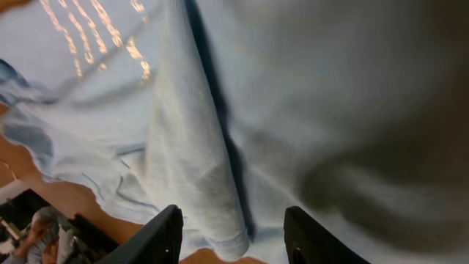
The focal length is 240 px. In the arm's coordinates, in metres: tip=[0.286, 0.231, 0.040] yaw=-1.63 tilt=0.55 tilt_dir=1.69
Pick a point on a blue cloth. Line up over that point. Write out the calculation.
Blue cloth: pixel (294, 107)
Going straight down, the gripper lands at: (273, 163)
Offset right in the picture ≈ 0.006 m
Offset up in the picture ≈ 0.032 m
Picture right, in the arm's axes = (cos(yaw), sin(yaw)) = (cos(-1.63), sin(-1.63)) = (-0.059, -0.998)
Picture up, in the arm's axes = (-sin(yaw), cos(yaw)) = (0.998, -0.059)
Move = offset right · picture right + offset up · picture up = 0.006 · (-0.059, -0.998) + 0.032 · (0.998, -0.059) = (0.032, -0.008) m
Target = tip + move = (0.286, 0.231) + (0.032, -0.008) = (0.318, 0.223) m
Distance to move = √(0.032² + (-0.008)²) = 0.033 m
Already lined up (within 0.02 m)? 0.033 ≥ 0.02, so no
